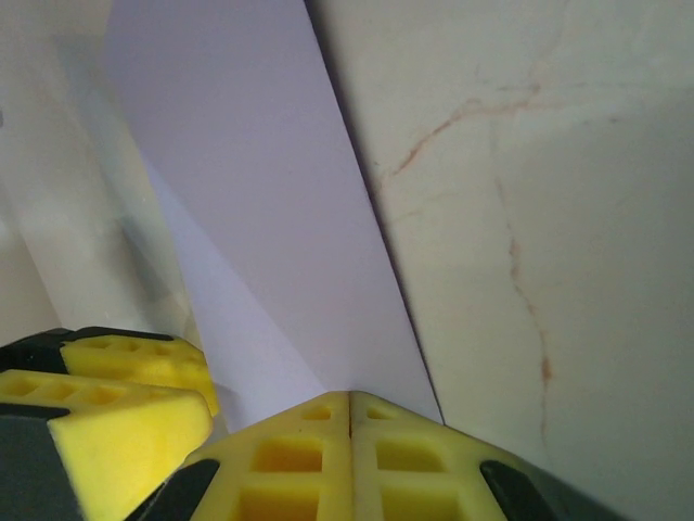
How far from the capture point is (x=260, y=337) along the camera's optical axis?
0.114 m

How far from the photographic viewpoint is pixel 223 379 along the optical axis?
5.91 inches

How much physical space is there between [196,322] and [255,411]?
37mm

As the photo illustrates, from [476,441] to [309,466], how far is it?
2.8 cm

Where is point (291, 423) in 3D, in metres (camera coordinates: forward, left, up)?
(0.075, 0.010, -0.029)

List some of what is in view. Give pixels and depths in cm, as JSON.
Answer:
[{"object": "paper", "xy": [249, 195], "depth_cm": 9.4}]

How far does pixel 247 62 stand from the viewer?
0.259ft

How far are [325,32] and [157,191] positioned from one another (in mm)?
93

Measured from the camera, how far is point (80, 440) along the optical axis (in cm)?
10.7

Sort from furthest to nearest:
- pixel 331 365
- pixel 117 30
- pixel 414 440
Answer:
pixel 117 30, pixel 331 365, pixel 414 440

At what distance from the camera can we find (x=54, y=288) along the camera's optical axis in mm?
495

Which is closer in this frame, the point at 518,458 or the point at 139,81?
the point at 518,458

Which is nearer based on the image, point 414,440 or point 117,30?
point 414,440

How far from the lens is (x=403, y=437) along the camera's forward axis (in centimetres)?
7.2

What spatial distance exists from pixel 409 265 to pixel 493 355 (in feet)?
0.060

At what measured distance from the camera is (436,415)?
7.5 cm

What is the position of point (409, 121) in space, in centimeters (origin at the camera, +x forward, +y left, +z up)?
(5.8, -0.9, 1.9)

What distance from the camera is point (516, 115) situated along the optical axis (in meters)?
0.048
